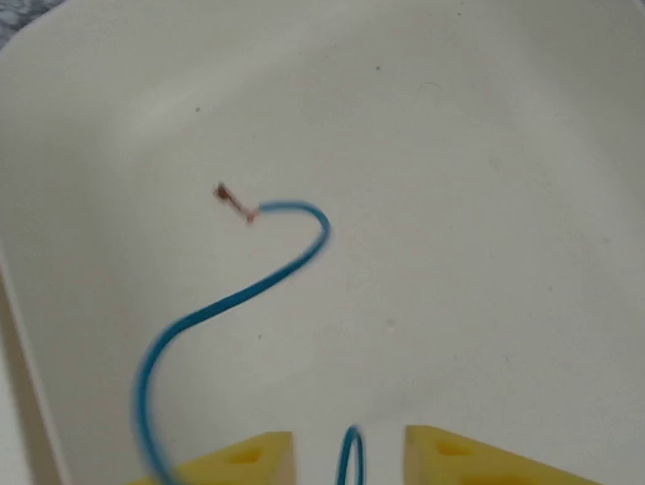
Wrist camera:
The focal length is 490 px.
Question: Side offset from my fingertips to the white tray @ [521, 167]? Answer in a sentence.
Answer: To line the gripper up with the white tray @ [521, 167], it needs to move 3.3 inches to the right.

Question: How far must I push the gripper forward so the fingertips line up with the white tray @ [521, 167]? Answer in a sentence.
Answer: In the gripper's forward direction, the gap from the tips to the white tray @ [521, 167] measures 6.2 inches.

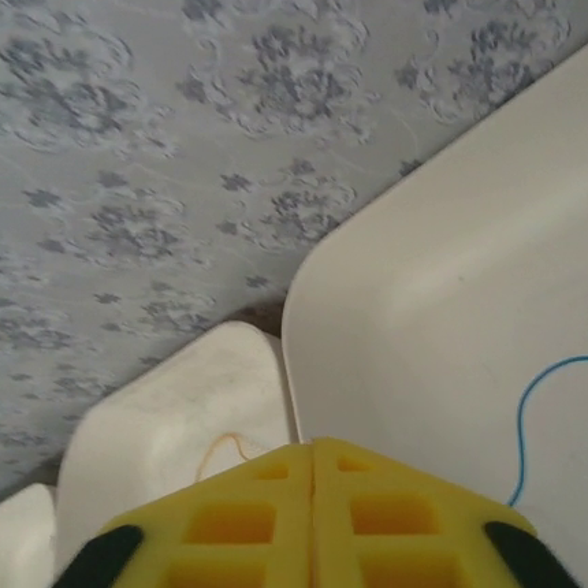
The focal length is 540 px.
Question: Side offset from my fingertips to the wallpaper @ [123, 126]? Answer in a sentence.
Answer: To line the gripper up with the wallpaper @ [123, 126], it needs to move 2.9 inches to the left.

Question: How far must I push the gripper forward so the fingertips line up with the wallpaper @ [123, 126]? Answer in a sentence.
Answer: In the gripper's forward direction, the gap from the tips to the wallpaper @ [123, 126] measures 5.8 inches.

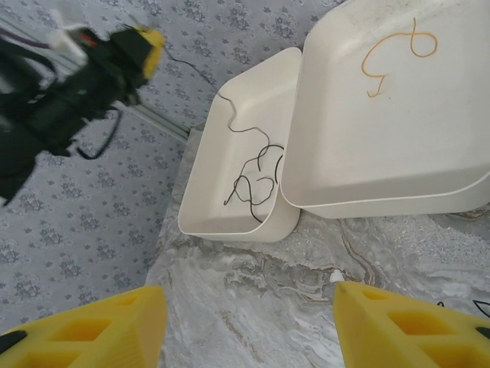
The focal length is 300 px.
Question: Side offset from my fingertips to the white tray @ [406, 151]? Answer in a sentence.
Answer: To line the gripper up with the white tray @ [406, 151], it needs to move 8.3 inches to the right.

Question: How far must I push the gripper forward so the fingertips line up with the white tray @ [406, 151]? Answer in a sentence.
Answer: In the gripper's forward direction, the gap from the tips to the white tray @ [406, 151] measures 12.0 inches.

